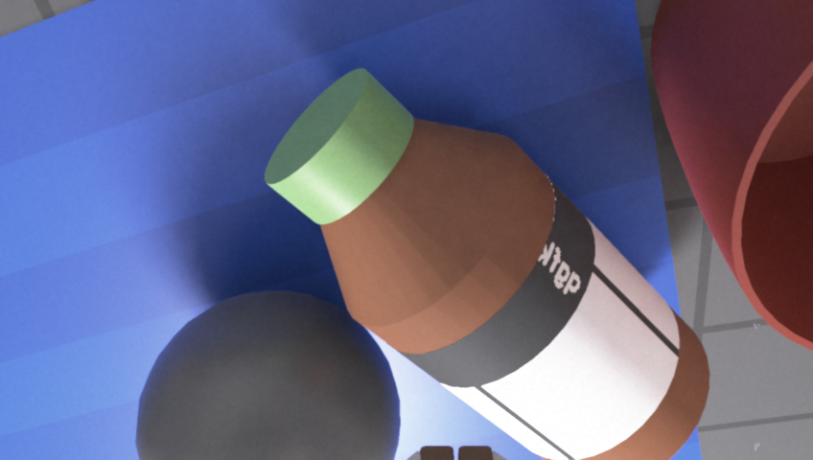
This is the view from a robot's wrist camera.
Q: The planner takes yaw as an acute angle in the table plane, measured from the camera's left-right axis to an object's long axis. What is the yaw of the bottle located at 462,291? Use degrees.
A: 47 degrees
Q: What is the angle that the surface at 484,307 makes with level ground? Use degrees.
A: 15 degrees
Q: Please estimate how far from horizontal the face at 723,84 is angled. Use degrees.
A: 86 degrees
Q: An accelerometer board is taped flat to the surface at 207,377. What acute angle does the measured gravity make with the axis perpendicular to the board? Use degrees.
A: 65 degrees
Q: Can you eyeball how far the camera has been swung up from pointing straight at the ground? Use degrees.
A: 36 degrees
